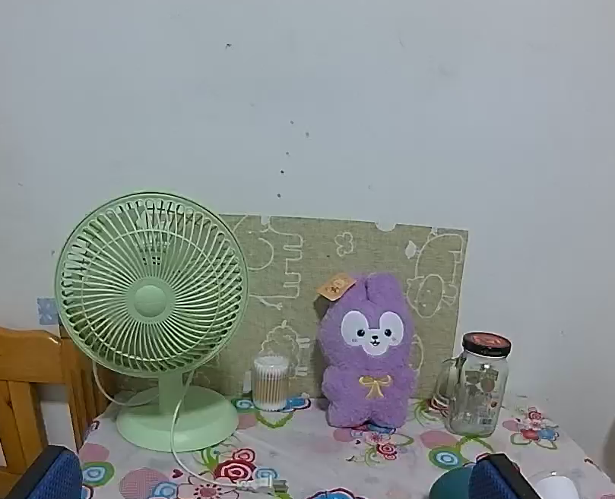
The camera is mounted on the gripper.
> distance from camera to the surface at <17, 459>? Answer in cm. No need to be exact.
Around 67 cm.
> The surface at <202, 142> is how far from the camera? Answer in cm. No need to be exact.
It's 68 cm away.
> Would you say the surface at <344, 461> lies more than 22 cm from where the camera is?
Yep.
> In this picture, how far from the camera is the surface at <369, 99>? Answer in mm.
Around 695 mm.
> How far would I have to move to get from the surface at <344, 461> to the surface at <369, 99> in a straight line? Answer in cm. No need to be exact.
Around 52 cm, point to point.
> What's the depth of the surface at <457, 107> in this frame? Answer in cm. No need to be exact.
I'd say 71 cm.
